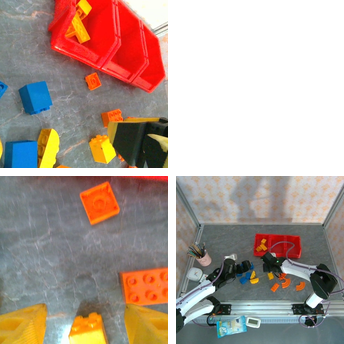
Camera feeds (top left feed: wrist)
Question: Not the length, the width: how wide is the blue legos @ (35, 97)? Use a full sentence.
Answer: The true width of the blue legos @ (35, 97) is 4.2 cm.

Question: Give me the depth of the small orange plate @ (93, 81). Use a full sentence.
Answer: In this image, the depth of the small orange plate @ (93, 81) is roughly 32.6 cm.

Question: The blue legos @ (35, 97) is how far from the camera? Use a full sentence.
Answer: From the viewpoint of this photo, the blue legos @ (35, 97) is 20.3 cm away.

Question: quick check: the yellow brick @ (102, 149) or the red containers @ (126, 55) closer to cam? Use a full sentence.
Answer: When the yellow brick @ (102, 149) and the red containers @ (126, 55) are compared by distance to the camera, the closer is the yellow brick.

